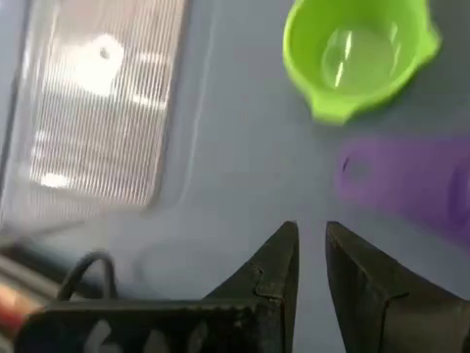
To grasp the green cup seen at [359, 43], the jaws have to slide right.
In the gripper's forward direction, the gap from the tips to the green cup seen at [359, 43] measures 8 centimetres.
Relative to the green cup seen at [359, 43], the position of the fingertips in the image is lower.
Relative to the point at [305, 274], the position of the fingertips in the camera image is higher.
